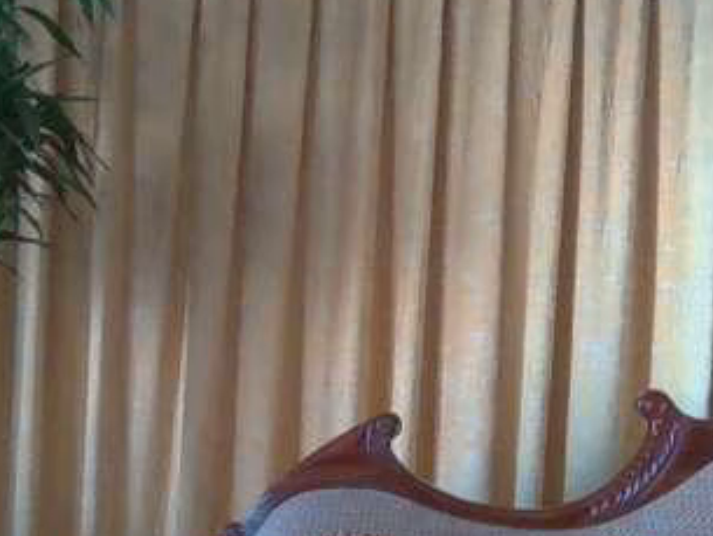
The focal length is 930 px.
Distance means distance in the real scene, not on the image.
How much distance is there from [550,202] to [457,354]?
47.3cm

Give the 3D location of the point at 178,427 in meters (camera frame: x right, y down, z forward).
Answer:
(-0.501, 0.449, 2.554)

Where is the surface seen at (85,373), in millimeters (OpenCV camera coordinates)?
(-767, 299, 2563)

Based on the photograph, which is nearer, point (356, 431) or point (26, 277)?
point (356, 431)

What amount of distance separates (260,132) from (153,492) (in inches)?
41.55

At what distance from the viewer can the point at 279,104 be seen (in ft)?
8.500

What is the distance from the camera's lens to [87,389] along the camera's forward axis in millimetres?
2556

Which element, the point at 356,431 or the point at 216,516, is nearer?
the point at 356,431

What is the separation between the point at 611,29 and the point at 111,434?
174.8 centimetres

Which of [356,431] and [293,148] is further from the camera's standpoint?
[293,148]

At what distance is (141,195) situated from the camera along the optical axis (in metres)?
2.602

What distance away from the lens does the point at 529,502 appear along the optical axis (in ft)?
8.025

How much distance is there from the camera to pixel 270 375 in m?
2.537

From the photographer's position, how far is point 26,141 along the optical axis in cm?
196.4

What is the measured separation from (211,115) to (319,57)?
0.338 meters

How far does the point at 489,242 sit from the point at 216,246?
0.750 meters

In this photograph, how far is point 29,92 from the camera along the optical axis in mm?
2036

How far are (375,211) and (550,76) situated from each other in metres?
0.586

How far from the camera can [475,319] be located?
248.1 centimetres

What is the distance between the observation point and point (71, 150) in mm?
2143

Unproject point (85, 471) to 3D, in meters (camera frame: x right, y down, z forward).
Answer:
(-0.758, 0.568, 2.507)
